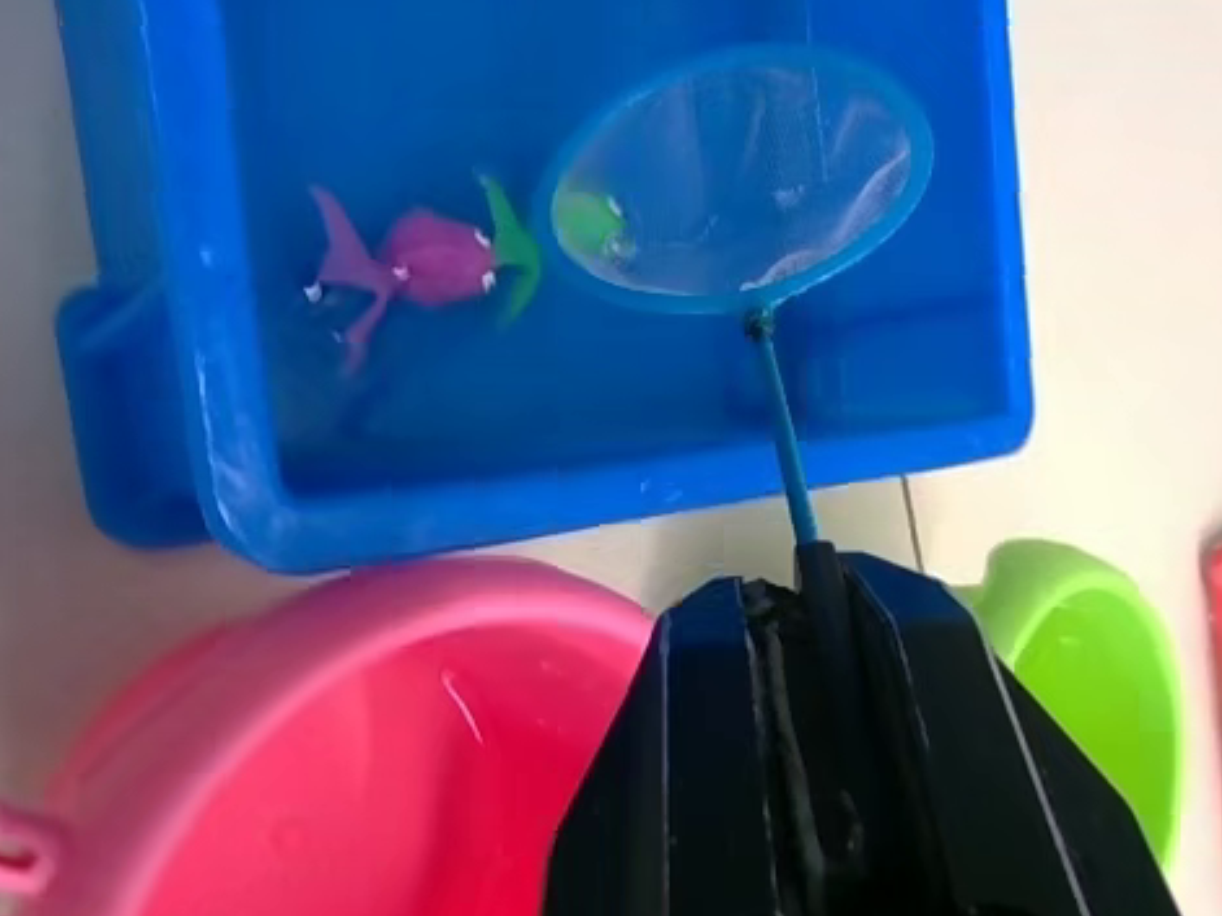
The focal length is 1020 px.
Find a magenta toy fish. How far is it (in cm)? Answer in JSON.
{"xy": [439, 260], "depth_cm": 20.5}
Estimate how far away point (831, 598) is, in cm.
8.3
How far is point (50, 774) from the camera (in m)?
0.17
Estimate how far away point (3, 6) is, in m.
0.17
